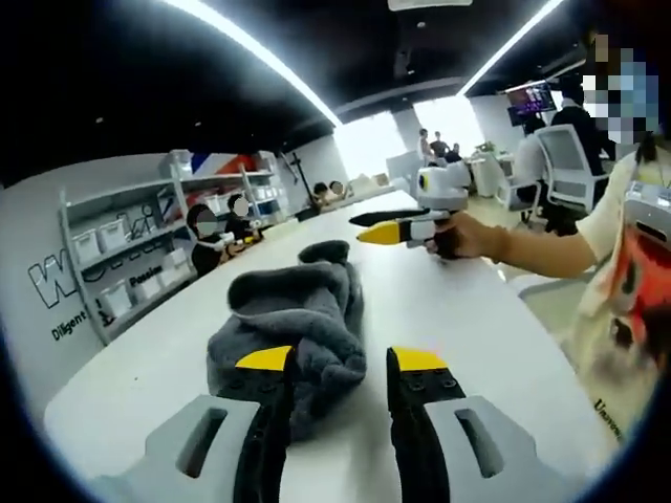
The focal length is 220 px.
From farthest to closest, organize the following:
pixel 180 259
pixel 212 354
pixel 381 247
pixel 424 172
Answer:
pixel 180 259 > pixel 381 247 > pixel 424 172 > pixel 212 354

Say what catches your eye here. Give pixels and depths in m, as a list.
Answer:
- crumpled grey terry towel (297, 325): 0.165 m
- white bench (472, 325): 0.179 m

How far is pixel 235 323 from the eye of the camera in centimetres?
24.3

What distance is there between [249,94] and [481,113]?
584.5 cm

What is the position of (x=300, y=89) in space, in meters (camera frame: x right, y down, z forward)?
(-0.562, -2.314, 2.545)

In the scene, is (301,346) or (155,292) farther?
(155,292)

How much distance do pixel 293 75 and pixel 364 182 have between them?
208.8 cm

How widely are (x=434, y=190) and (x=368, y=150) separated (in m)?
6.015

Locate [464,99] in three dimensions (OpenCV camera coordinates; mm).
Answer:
(3501, -4240, 4383)

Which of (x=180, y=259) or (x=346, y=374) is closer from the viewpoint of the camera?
(x=346, y=374)

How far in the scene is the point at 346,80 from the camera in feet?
10.965

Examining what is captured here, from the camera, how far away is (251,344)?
0.673 feet

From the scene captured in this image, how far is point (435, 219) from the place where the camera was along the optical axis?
28.3 centimetres

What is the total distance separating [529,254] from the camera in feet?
0.874

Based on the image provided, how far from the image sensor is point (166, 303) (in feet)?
2.586

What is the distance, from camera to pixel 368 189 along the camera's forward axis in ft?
11.869

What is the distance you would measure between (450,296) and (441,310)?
0.094ft

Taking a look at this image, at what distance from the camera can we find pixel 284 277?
0.789 feet
